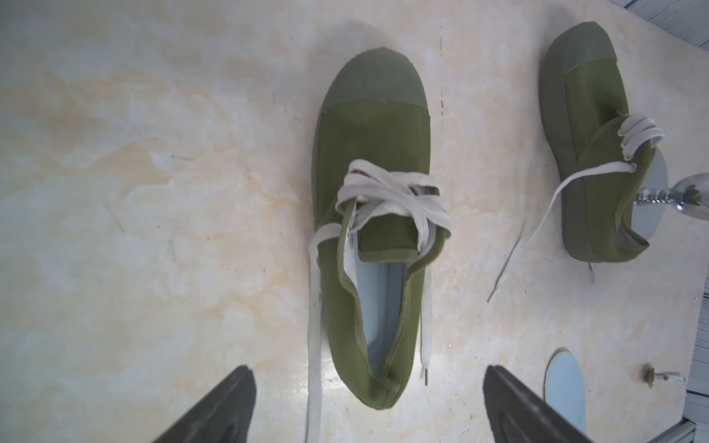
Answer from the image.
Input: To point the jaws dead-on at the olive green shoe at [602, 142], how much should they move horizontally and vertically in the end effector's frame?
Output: 246 mm right / 53 mm up
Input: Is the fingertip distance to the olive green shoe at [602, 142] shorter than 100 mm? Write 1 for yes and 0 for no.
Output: 0
